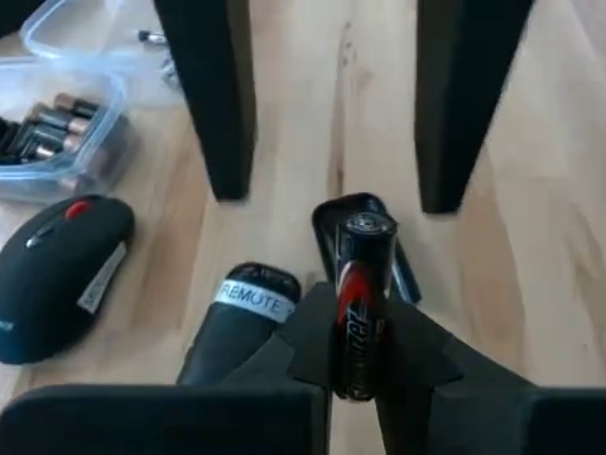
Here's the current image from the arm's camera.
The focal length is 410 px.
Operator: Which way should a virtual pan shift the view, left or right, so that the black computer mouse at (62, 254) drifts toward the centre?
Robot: left
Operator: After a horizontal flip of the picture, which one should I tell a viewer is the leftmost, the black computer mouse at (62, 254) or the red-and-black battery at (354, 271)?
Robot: the red-and-black battery
